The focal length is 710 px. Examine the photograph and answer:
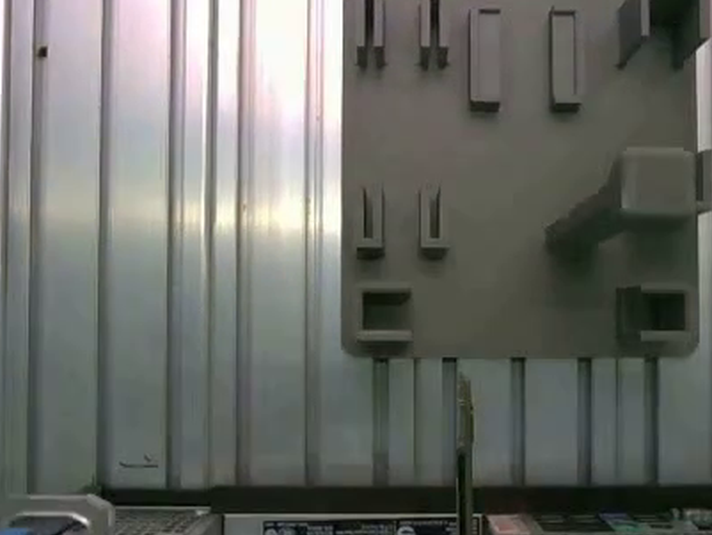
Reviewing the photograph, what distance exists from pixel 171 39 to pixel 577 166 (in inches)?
9.81

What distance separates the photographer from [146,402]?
1.351 ft

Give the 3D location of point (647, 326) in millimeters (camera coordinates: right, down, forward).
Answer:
(163, 32, 378)

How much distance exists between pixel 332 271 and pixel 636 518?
21.9 centimetres

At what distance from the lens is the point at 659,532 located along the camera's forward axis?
0.33 m

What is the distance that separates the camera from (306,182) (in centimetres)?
42.1

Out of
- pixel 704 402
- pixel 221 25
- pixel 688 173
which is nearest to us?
pixel 688 173

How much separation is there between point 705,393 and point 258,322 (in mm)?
266

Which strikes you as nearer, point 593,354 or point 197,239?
point 593,354

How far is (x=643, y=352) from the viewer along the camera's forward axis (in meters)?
0.39

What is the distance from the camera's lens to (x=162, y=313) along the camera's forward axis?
0.42 meters

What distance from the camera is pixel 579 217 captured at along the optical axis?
1.074ft

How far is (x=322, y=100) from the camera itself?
0.43 meters

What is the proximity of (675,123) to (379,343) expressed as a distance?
21.6cm

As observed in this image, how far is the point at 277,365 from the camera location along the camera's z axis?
1.344 feet

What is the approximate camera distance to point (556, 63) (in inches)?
15.91

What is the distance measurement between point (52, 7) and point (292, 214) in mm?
185

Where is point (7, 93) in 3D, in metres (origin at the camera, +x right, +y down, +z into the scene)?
(-0.202, -0.100, 0.440)

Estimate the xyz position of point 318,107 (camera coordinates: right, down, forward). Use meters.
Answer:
(-0.021, -0.093, 0.426)

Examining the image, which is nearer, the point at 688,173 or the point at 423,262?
the point at 688,173

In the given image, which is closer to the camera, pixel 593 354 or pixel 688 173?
pixel 688 173

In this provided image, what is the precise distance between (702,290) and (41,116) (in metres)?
0.40

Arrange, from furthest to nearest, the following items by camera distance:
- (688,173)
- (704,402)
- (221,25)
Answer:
(221,25) > (704,402) > (688,173)
